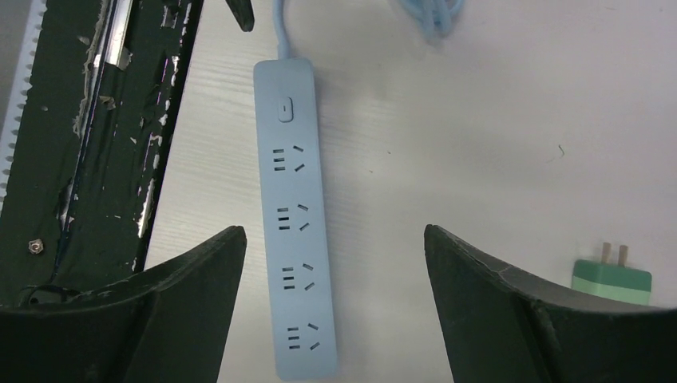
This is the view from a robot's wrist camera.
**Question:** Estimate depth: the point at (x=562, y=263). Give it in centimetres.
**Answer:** The estimated depth of the point at (x=562, y=263) from the camera is 26.8 cm.

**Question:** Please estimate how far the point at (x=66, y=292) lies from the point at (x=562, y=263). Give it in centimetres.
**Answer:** The straight-line distance between the point at (x=66, y=292) and the point at (x=562, y=263) is 38.9 cm.

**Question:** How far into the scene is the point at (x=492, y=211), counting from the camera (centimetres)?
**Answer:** The camera is separated from the point at (x=492, y=211) by 27.1 cm.

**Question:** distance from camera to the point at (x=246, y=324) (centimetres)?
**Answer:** As far as I can tell, the point at (x=246, y=324) is 26.9 cm from the camera.

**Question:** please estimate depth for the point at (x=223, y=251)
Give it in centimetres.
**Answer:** In this image, the depth of the point at (x=223, y=251) is roughly 12.0 cm.

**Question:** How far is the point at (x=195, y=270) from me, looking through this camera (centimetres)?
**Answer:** The depth of the point at (x=195, y=270) is 9.8 cm.

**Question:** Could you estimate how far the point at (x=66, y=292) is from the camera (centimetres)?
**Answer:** From where the picture was taken, the point at (x=66, y=292) is about 26.8 cm away.

